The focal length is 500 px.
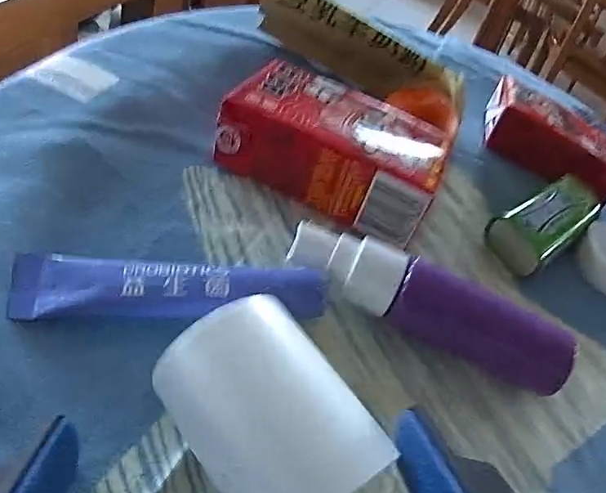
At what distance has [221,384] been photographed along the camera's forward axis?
10.1 centimetres

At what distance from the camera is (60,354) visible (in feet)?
0.432

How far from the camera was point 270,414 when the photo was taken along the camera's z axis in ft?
0.320

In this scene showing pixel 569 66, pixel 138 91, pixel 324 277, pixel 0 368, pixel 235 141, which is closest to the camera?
pixel 0 368

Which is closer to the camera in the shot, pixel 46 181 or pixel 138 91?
pixel 46 181

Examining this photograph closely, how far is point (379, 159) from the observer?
173 millimetres

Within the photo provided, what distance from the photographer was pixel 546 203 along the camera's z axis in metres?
0.220

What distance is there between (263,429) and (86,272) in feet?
0.246

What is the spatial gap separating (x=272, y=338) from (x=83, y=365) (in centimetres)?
6.2

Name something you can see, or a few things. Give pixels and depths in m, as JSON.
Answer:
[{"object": "white plastic cup", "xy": [274, 417], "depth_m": 0.097}]

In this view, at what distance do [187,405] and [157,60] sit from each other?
0.200 m

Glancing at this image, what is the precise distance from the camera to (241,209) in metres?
0.187

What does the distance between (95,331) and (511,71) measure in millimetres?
377

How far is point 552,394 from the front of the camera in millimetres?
159

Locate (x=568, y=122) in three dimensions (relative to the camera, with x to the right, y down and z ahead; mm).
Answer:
(162, -77, 270)

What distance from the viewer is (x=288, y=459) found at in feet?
0.308

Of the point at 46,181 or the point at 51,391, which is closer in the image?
the point at 51,391

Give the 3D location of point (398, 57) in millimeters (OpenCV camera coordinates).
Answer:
(50, -96, 243)
